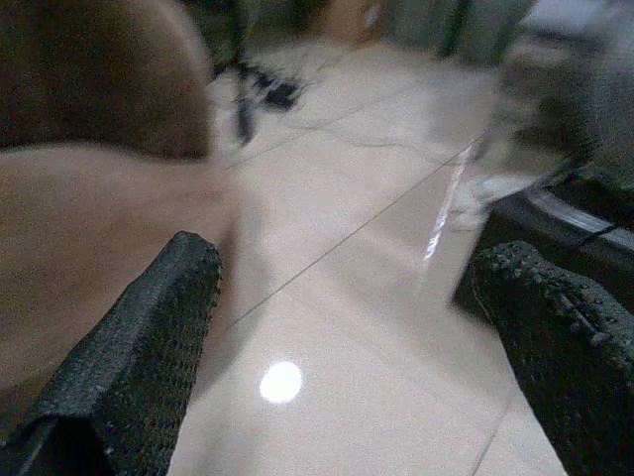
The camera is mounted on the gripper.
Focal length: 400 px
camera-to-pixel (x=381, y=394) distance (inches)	32
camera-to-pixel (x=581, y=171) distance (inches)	33
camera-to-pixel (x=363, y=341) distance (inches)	35
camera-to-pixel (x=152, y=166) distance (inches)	28
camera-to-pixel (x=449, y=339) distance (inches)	35
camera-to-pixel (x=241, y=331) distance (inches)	35
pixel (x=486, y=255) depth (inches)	4
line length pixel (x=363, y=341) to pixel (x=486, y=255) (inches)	32
